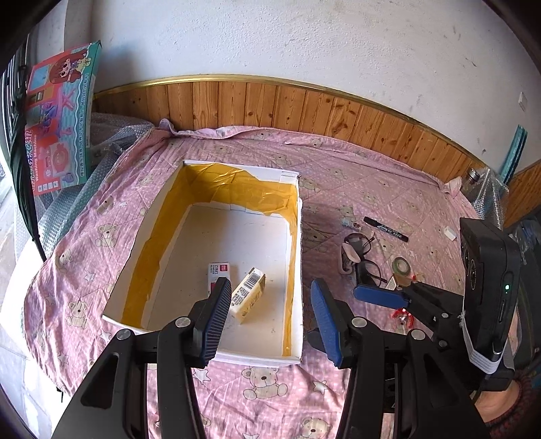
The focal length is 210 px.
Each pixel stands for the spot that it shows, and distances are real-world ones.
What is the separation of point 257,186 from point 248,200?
4.2 centimetres

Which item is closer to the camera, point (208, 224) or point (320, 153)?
point (208, 224)

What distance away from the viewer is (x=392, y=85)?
0.459 m

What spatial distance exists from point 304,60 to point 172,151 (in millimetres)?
481

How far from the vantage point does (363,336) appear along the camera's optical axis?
6.7 cm

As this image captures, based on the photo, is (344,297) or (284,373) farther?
(344,297)

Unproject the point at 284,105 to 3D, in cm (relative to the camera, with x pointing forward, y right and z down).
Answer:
(56.4, 4.5, -38.6)

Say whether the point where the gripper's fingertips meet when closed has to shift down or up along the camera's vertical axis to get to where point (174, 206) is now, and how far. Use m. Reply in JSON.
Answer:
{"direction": "up", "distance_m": 0.076}

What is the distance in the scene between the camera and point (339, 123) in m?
0.592

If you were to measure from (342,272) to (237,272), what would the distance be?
192mm

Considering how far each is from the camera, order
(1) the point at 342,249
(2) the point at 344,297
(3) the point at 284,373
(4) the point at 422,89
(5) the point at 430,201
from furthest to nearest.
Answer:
1. (5) the point at 430,201
2. (4) the point at 422,89
3. (1) the point at 342,249
4. (2) the point at 344,297
5. (3) the point at 284,373

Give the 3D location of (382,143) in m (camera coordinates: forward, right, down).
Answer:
(0.620, 0.403, -0.309)

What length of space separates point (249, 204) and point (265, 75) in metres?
0.414

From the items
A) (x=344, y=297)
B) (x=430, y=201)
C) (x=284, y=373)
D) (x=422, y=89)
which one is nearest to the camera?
(x=284, y=373)

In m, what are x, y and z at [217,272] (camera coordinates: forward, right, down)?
(0.329, -0.087, 0.071)

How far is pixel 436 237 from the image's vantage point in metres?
0.472

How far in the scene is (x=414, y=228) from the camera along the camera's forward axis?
1.584 ft

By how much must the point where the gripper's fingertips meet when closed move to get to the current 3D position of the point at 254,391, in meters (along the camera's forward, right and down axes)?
(0.095, -0.022, 0.193)

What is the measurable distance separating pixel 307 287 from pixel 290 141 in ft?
1.595

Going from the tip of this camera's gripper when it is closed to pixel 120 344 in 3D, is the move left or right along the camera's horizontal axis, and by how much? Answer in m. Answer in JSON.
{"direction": "left", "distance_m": 0.059}

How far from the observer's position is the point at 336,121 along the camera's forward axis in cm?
58.7

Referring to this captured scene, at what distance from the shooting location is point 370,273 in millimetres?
378

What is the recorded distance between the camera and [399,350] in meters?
0.061

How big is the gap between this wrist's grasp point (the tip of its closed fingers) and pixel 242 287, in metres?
0.161

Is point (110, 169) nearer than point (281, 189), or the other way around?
point (281, 189)

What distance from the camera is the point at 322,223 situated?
45.0 cm

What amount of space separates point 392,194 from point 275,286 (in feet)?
1.596
